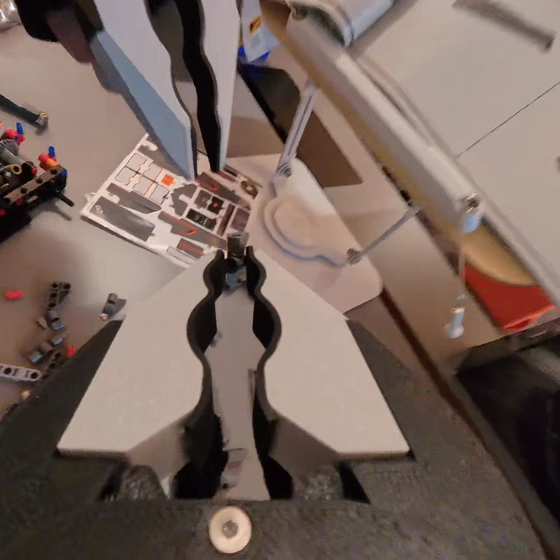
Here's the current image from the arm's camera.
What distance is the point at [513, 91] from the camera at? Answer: 260 mm
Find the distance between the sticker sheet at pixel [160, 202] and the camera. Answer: 344 mm
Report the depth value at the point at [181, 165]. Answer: 159 mm
